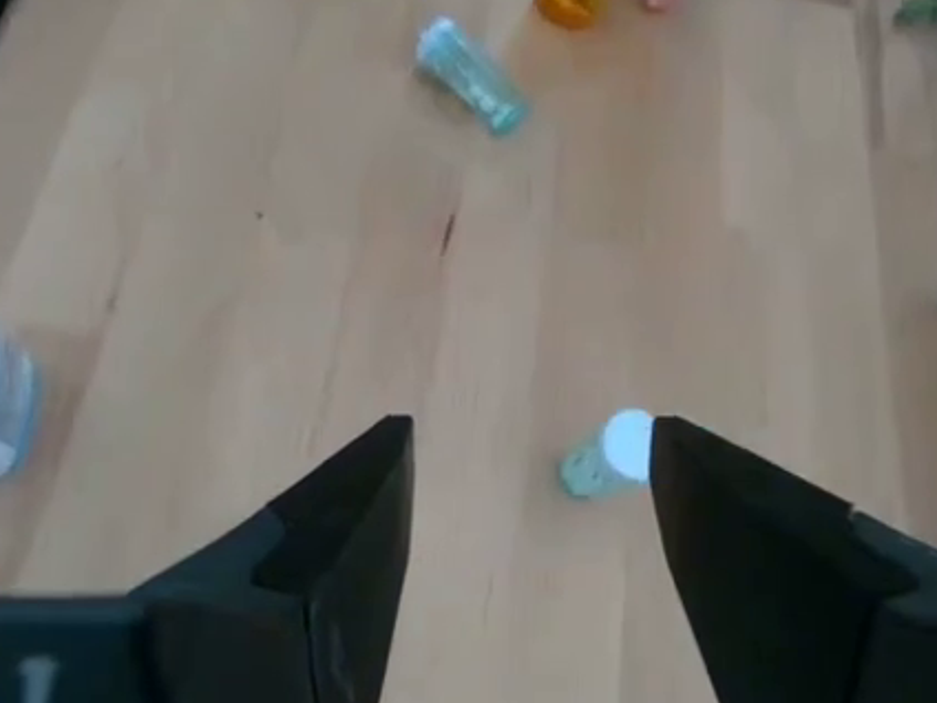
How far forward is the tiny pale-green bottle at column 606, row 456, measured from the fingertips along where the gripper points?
5.2 inches more.

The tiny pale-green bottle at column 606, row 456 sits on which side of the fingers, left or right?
My answer: right.

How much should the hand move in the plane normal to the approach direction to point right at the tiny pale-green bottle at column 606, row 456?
You'd move 1.6 inches right and 3.2 inches down.

